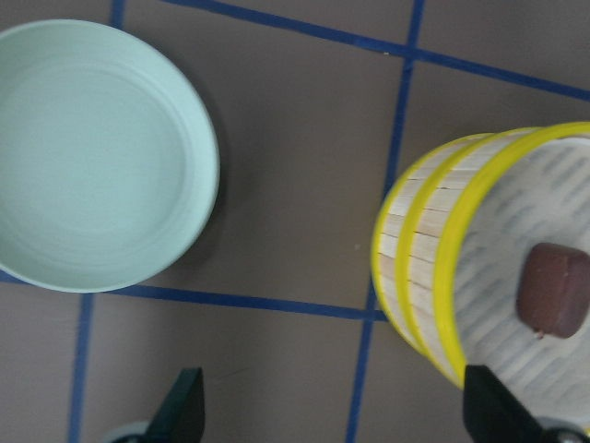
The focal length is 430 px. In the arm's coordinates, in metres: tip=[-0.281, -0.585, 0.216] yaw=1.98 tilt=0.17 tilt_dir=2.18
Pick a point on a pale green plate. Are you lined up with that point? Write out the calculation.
Pale green plate: at (109, 157)
Going straight down, the gripper lands at: (270, 271)
Offset right in the image: about -0.129 m
Offset up in the image: about 0.099 m
Image right, in the arm's axes = (cos(yaw), sin(yaw)) = (cos(1.98), sin(1.98)) = (-0.398, 0.917)
Image up, in the arm's axes = (-sin(yaw), cos(yaw)) = (-0.917, -0.398)
Move = offset right * image right + offset up * image up = -0.129 * (-0.398, 0.917) + 0.099 * (-0.917, -0.398) = (-0.039, -0.158) m
Goal = tip + move = (-0.281, -0.585) + (-0.039, -0.158) = (-0.320, -0.743) m
Distance to move = sqrt((-0.039)^2 + (-0.158)^2) = 0.163 m
Lined up (within 0.02 m)? 0.163 >= 0.02, so no
